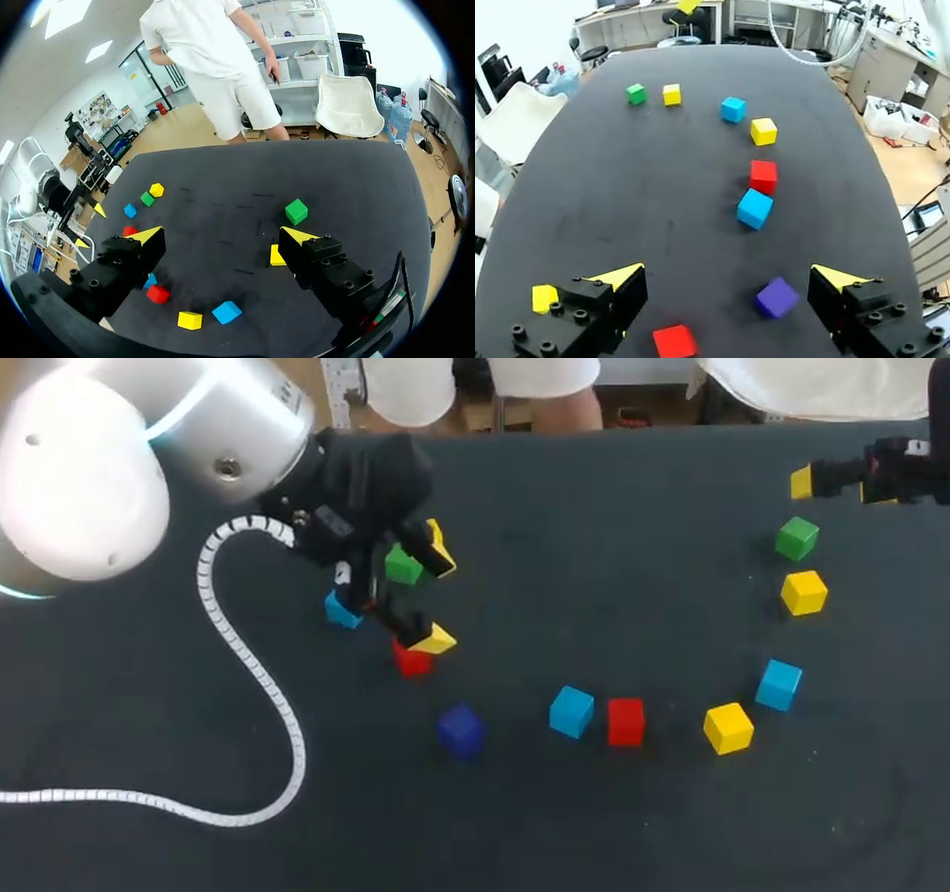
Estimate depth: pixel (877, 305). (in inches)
2.2 inches

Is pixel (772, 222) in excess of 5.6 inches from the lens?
Yes

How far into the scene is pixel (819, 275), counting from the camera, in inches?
3.6 inches

